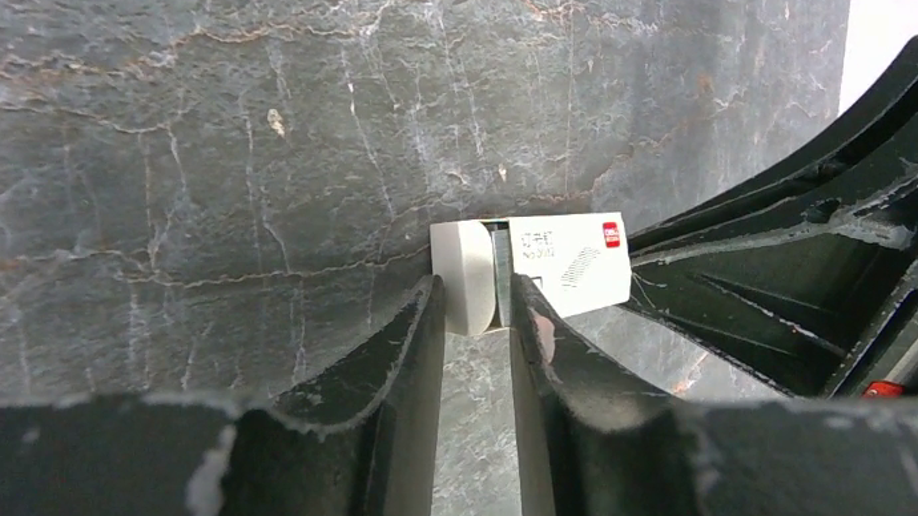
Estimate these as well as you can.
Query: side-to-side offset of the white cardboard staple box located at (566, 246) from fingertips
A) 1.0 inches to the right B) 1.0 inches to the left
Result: A) 1.0 inches to the right
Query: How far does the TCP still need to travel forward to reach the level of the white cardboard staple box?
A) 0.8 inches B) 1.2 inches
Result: A) 0.8 inches
